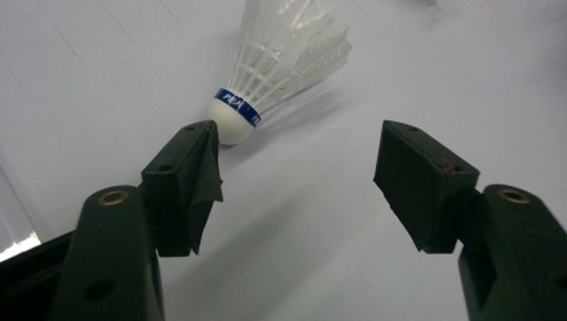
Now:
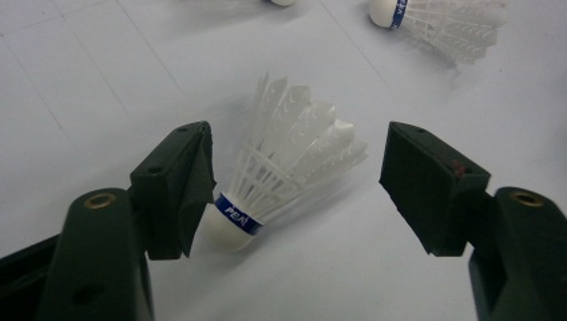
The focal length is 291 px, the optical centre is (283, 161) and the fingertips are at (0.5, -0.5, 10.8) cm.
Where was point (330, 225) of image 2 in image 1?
[328, 133]
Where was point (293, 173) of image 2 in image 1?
[293, 68]
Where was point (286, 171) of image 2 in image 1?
[287, 66]
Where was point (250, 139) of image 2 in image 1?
[252, 37]
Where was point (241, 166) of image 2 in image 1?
[243, 62]
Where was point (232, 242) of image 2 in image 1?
[234, 132]
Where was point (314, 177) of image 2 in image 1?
[310, 73]
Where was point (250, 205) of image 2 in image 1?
[250, 95]
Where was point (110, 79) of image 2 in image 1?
[117, 16]
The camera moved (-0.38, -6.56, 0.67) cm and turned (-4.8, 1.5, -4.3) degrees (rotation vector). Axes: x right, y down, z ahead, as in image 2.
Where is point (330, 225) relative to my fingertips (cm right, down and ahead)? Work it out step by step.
Match in image 1: (328, 133)
Lens distortion: small
Corrected for the turn = (328, 133) rotated by (4.8, -1.5, 4.3) degrees = (324, 112)
Disparity in y = 112 - 225 = -113 px
Pixels from centre = 112 - 161 = -49 px
Depth = (focal length · move down - pixels from centre · move ahead) / disparity = (291 · (-6.56) - (-49) · 0.67) / (-113) = (-1908.96 - (-32.83)) / (-113) = -1876.13 / (-113) = 16.6 cm
Right of the camera = (x - centre x) · depth / focal length = (330 - 283) · 16.6 / 291 = 2.7 cm
Down from the camera = (y - centre y) · depth / focal length = (225 - 161) · 16.6 / 291 = 3.7 cm
From the fingertips = (right, down, depth) - fingertips = (2.7, 3.7, 16.6) - (0.5, -0.5, 10.8) = (2.2, 4.2, 5.8) cm
Would the fingertips close on that exact spot? no
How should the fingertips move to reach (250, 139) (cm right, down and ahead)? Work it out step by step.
Match in image 1: (252, 37)
Lens distortion: small
Corrected for the turn = (252, 37) rotated by (4.8, -1.5, 4.3) degrees = (254, 4)
Disparity in y = 4 - 139 = -135 px
Pixels from centre = 4 - 161 = -157 px
Depth = (focal length · move down - pixels from centre · move ahead) / disparity = (291 · (-6.56) - (-157) · 0.67) / (-135) = (-1908.96 - (-105.19)) / (-135) = -1803.77 / (-135) = 13.4 cm
Right of the camera = (x - centre x) · depth / focal length = (250 - 283) · 13.4 / 291 = -1.5 cm
Down from the camera = (y - centre y) · depth / focal length = (139 - 161) · 13.4 / 291 = -1.0 cm
From the fingertips = (right, down, depth) - fingertips = (-1.5, -1.0, 13.4) - (0.5, -0.5, 10.8) = (-2.0, -0.5, 2.6) cm
Would the fingertips close on that exact spot? no
